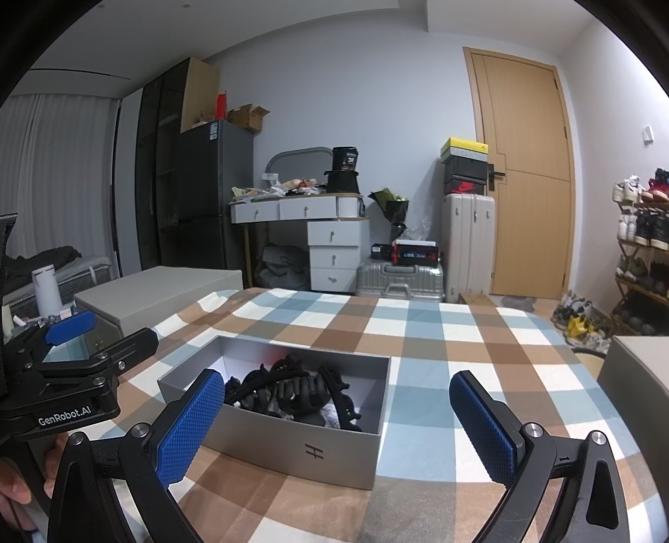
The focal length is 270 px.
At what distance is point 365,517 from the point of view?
4.72 inches

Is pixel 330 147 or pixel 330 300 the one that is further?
pixel 330 147

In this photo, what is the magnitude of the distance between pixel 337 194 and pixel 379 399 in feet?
4.984

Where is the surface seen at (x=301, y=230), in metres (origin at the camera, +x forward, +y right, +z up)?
(2.151, -0.264, 0.334)

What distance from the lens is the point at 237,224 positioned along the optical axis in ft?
6.561

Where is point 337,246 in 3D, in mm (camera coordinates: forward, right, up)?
(1691, 19, 155)

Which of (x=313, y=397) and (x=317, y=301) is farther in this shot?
(x=317, y=301)

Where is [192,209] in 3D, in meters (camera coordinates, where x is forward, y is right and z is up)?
(1.928, -1.148, 0.523)

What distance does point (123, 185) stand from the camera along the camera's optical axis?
2199 millimetres

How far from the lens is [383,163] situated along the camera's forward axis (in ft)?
6.299

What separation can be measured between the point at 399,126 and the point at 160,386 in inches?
84.23

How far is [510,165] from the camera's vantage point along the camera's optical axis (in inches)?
64.54

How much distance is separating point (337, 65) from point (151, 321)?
93.30 inches

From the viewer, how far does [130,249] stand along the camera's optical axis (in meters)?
2.354

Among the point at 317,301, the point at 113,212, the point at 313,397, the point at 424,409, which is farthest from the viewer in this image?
the point at 113,212

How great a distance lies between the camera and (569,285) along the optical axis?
5.315ft

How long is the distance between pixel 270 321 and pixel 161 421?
15.92 inches

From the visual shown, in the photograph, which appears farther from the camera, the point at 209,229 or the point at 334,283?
the point at 209,229

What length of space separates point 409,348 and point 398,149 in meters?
1.868

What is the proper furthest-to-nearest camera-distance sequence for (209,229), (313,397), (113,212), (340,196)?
(113,212)
(209,229)
(340,196)
(313,397)

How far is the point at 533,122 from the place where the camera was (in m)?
1.471

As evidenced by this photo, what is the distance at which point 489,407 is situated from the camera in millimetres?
65

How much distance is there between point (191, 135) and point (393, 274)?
6.264ft
